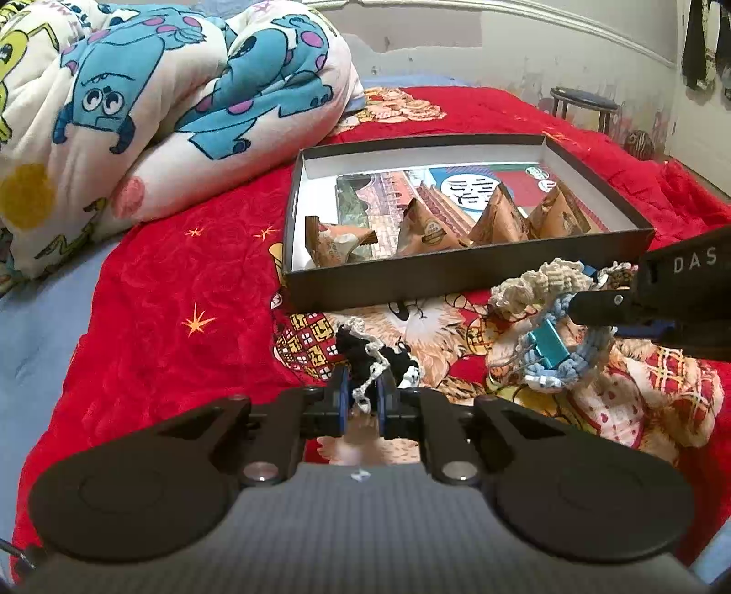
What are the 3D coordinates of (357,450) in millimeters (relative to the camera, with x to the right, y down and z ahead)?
(-2, 84, 166)

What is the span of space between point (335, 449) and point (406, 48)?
1.334 meters

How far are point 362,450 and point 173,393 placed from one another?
0.117m

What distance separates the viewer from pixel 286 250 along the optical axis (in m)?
0.237

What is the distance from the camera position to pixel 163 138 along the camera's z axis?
1.233 feet

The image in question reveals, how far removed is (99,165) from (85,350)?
22.6cm

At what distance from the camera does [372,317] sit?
236 millimetres

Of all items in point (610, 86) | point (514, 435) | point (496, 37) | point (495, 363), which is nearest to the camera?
point (514, 435)

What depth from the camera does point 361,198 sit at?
1.104 ft

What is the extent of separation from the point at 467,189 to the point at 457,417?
30.1cm

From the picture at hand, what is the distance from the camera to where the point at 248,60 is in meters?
0.353

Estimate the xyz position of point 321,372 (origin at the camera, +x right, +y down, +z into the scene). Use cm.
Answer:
(-2.5, 5.1, 20.8)

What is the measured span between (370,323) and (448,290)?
0.061 m

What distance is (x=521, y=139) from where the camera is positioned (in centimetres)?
37.2

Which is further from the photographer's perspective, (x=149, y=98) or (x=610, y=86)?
(x=610, y=86)

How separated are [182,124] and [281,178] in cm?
16.6

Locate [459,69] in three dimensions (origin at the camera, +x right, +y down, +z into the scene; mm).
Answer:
(400, -903, 1133)

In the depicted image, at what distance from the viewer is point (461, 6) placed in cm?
95.0

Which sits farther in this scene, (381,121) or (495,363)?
(381,121)

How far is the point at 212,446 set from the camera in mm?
64

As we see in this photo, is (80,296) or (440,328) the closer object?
(440,328)

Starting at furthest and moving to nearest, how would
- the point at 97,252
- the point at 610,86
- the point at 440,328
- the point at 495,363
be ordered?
1. the point at 610,86
2. the point at 97,252
3. the point at 440,328
4. the point at 495,363

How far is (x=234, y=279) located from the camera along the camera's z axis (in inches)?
10.47
